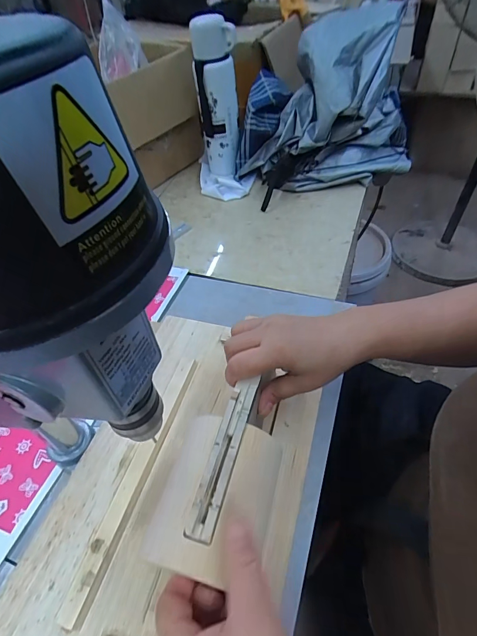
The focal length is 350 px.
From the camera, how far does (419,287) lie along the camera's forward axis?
1.45 meters

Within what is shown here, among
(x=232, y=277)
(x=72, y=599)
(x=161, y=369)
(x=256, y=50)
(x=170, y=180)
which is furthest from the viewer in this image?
(x=170, y=180)

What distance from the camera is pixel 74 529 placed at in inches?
12.06

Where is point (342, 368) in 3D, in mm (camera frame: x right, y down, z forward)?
(86, 41, 291)

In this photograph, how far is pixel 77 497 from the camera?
1.057 ft

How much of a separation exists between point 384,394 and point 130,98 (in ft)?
2.18

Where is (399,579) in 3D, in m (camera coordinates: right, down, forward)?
(0.123, 0.200, 0.271)

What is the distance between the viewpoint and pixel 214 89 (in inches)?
24.19

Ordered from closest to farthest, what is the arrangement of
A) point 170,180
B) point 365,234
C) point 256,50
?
1. point 256,50
2. point 170,180
3. point 365,234

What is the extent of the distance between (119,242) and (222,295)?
0.42 meters

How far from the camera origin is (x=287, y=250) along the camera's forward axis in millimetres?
582

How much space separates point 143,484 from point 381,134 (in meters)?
0.72

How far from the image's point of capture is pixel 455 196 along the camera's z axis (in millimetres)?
1759

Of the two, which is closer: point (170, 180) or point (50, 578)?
point (50, 578)

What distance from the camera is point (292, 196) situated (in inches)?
26.54

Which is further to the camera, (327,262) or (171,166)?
(171,166)

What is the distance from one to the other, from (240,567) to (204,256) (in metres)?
0.46

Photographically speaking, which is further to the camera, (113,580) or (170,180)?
(170,180)

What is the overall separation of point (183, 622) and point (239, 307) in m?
0.36

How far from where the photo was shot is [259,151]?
26.62 inches

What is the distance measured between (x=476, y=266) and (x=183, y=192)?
1.36 meters

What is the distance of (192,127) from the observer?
2.397ft

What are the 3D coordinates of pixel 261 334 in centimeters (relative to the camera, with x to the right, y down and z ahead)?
(2.0, 1.4, 30.1)
